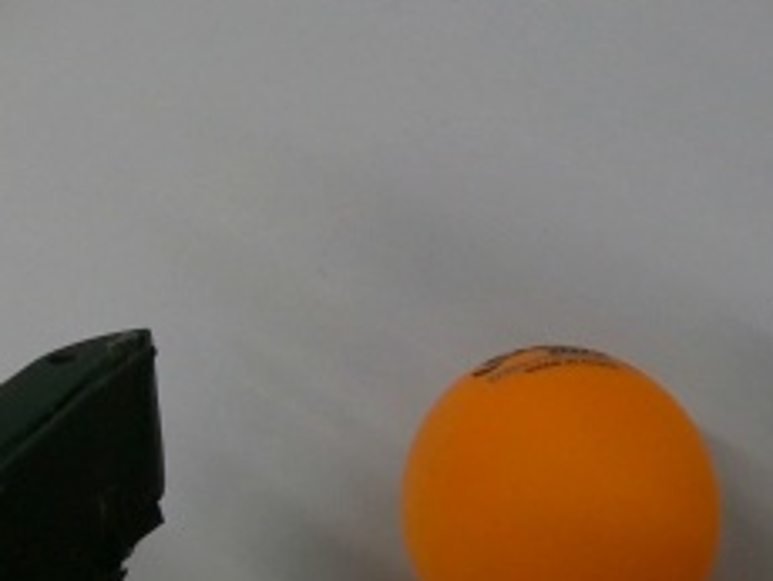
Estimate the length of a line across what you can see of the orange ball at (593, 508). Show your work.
True span ≈ 3.8 cm
Edges: (404, 508), (717, 508)
Span in the image = 717 - 404 = 313 px
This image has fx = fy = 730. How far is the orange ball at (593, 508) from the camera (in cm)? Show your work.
Depth = focal length · true span / span in the image = 730 · 3.8 / 313 = 8.9 cm
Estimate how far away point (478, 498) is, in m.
0.085
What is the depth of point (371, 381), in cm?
12.7
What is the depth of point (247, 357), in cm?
13.1
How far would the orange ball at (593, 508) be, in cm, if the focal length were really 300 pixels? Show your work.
Depth = focal length · true span / span in the image = 300 · 3.8 / 313 = 3.6 cm
